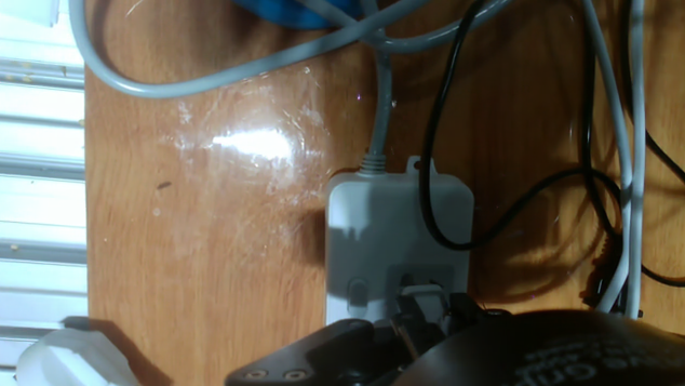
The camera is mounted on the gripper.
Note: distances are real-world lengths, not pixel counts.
The estimated distance from the spot at pixel x=244, y=334 to the spot at pixel x=122, y=295 is 68 millimetres.
The spot at pixel x=85, y=244 lies at a distance from the spot at pixel x=139, y=89 of about 88 millimetres.
The camera sees the spot at pixel x=139, y=89 at a depth of 239 millimetres.
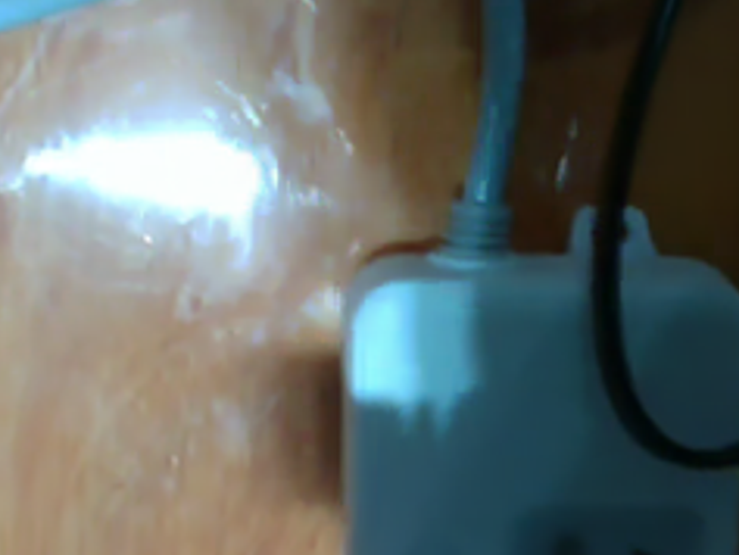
The estimated distance from the spot at pixel x=148, y=185 to the spot at pixel x=728, y=319 is 107 millimetres.
The spot at pixel x=257, y=547 lies at a distance from the spot at pixel x=88, y=381 of about 46 millimetres.
The camera sees the spot at pixel x=148, y=185 at a depth of 262 millimetres.
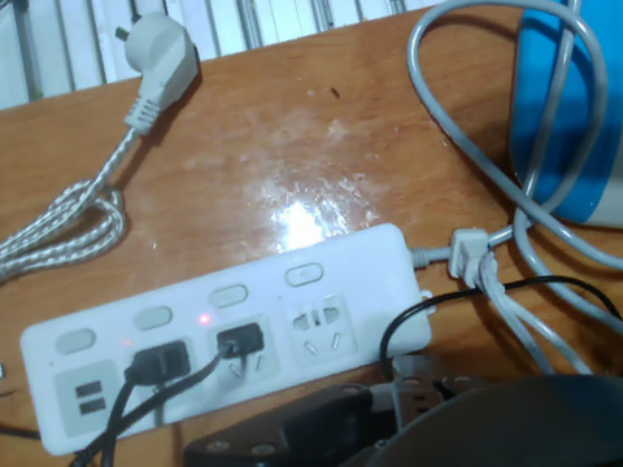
The estimated distance from the spot at pixel x=318, y=279 to the spot at pixel x=139, y=260 is 112 millimetres.
The spot at pixel x=316, y=340 lies at a distance from the spot at pixel x=422, y=305 of about 59 millimetres.
The camera sees the spot at pixel x=316, y=340 at a depth of 311 millimetres.
